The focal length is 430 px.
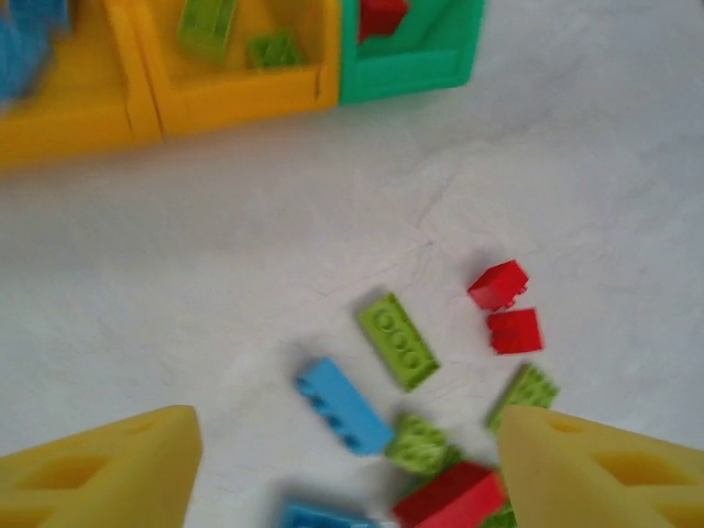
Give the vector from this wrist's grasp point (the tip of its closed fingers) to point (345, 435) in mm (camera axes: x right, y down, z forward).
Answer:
(-1, 67, 166)

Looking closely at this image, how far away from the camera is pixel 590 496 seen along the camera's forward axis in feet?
0.198

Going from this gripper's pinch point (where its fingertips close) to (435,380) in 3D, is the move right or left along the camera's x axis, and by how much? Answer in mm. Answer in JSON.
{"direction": "right", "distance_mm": 64}

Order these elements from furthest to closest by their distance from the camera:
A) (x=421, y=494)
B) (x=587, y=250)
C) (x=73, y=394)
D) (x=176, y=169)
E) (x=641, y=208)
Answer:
1. (x=641, y=208)
2. (x=587, y=250)
3. (x=176, y=169)
4. (x=421, y=494)
5. (x=73, y=394)

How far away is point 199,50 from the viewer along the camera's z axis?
0.298 m

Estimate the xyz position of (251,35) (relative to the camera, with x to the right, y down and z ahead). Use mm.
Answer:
(-72, -175, 327)

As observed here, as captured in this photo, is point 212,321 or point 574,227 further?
point 574,227

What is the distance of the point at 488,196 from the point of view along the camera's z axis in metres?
0.368

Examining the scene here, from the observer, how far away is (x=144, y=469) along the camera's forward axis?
0.227ft

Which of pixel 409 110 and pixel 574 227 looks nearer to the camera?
pixel 409 110

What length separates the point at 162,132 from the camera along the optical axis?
0.867ft

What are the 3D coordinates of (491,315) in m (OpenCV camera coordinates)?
(0.114, 0.039, 0.338)

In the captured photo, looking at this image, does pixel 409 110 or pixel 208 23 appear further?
pixel 409 110

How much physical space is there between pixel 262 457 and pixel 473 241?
0.225m

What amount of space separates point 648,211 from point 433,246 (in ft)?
0.826

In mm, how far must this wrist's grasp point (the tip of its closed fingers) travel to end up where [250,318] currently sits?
200

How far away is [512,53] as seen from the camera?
0.417 metres

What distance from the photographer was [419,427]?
0.280 metres

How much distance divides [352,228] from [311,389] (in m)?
0.123

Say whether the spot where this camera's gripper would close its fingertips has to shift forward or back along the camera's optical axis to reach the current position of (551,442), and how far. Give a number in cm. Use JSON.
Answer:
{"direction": "back", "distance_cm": 2.1}

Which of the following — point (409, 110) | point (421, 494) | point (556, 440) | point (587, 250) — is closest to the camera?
point (556, 440)

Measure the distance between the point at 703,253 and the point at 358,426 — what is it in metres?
0.416

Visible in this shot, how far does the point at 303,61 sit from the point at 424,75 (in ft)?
0.302

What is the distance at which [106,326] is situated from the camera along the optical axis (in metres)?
0.255

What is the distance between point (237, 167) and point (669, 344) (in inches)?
16.14

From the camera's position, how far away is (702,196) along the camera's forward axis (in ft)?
1.505

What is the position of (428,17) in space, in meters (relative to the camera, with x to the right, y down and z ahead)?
(0.068, -0.205, 0.354)
